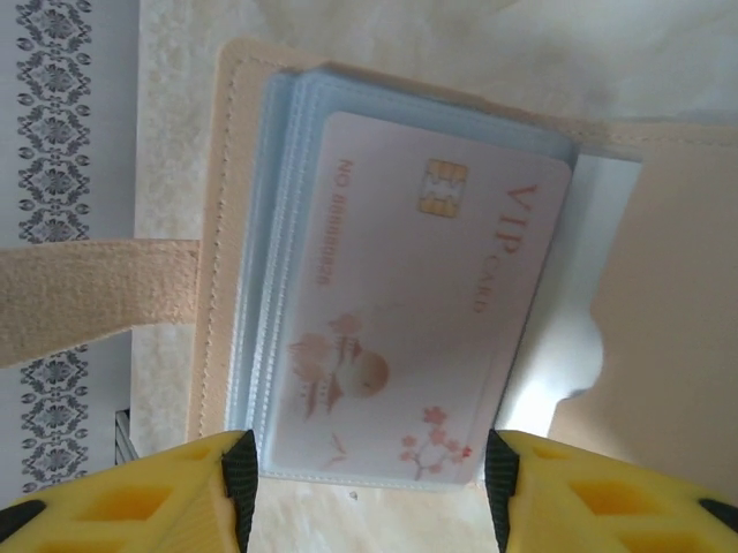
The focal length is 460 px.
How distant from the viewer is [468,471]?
114 mm

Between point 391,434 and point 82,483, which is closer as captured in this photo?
point 82,483

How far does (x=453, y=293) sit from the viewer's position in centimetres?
9.5

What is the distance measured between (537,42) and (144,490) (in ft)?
0.428

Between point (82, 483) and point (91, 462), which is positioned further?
point (91, 462)

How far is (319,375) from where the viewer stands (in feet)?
0.320

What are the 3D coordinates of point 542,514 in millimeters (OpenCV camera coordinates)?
(25, 34, 65)

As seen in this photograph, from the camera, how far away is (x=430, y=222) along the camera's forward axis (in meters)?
0.090

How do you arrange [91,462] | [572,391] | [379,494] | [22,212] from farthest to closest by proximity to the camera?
[91,462], [22,212], [379,494], [572,391]

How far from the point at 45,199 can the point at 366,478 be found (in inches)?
23.34

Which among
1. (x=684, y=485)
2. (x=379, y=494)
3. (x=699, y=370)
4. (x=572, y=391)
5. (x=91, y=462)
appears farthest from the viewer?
(x=91, y=462)

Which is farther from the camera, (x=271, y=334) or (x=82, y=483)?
(x=271, y=334)

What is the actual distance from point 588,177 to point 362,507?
0.143 metres

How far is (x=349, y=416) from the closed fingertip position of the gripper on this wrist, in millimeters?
10

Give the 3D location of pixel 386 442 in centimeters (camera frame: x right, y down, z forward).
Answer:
(0.4, 3.7, 10.5)

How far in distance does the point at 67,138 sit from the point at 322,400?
0.596 m

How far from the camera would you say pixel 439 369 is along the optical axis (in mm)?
100

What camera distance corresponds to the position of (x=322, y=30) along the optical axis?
19.6 cm

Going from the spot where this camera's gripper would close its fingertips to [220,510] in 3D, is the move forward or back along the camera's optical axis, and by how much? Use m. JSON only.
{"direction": "back", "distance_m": 0.018}

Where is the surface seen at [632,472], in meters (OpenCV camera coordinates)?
(0.041, 0.030, 0.070)

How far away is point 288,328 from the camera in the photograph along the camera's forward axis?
0.095m

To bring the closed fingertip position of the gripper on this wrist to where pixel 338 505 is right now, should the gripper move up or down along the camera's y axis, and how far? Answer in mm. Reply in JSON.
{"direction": "down", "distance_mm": 59}

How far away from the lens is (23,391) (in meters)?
0.551

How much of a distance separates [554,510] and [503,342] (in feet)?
0.141

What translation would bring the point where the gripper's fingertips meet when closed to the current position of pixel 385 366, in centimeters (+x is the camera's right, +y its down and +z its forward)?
(0.3, -1.7, 0.5)

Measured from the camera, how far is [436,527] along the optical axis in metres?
0.145
